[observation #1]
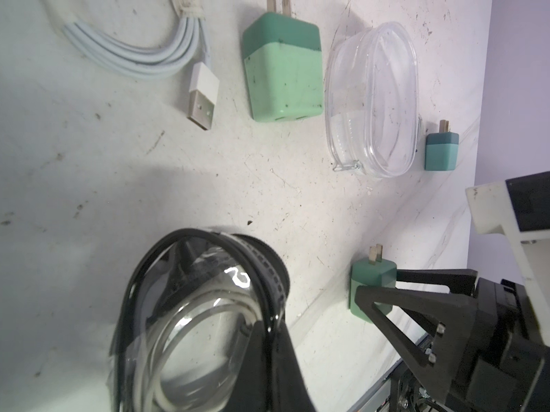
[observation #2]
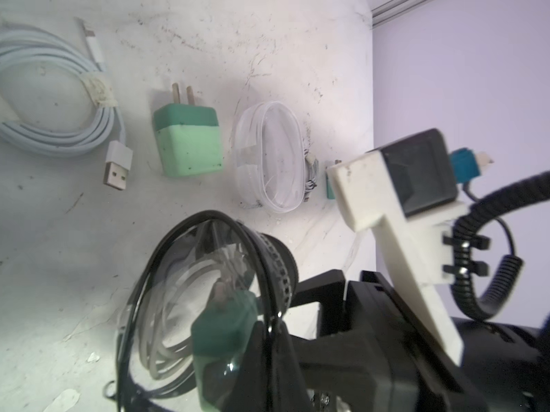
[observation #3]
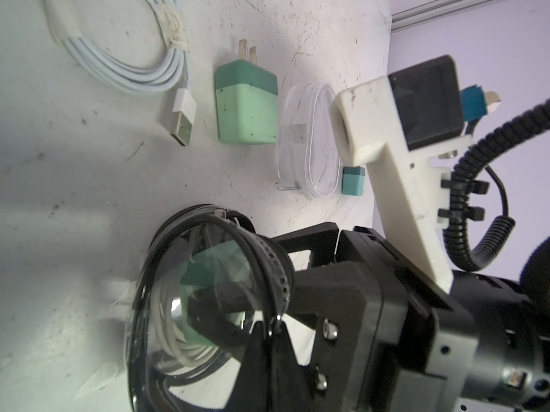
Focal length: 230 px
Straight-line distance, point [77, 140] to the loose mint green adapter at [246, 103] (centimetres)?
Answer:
8.7
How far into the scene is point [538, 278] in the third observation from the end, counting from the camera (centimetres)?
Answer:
13.6
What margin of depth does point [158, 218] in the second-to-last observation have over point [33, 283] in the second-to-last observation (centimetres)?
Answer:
5.1
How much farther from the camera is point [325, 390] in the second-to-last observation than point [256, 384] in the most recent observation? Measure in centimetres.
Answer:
3.1
